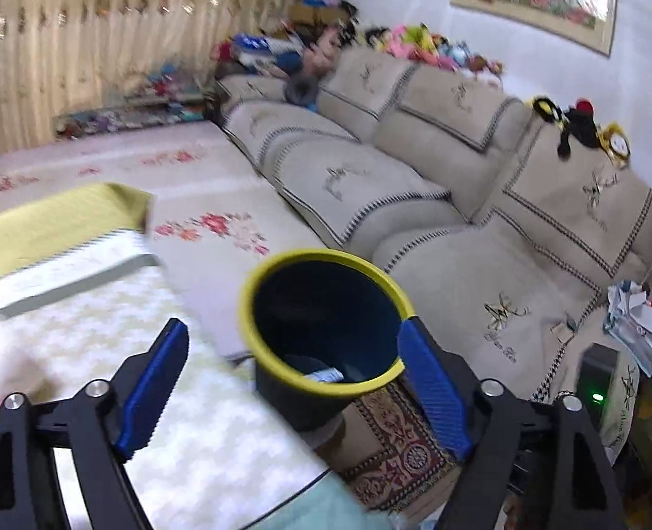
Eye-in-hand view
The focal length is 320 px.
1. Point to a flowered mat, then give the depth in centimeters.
(200,192), 144 centimeters
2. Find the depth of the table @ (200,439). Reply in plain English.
Roughly 22 centimeters from the viewpoint.
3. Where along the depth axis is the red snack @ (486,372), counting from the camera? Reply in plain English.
This image doesn't seem to have a red snack in it.
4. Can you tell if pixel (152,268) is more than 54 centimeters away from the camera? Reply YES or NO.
NO
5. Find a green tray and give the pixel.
I can't answer that: there isn't a green tray in the photo.
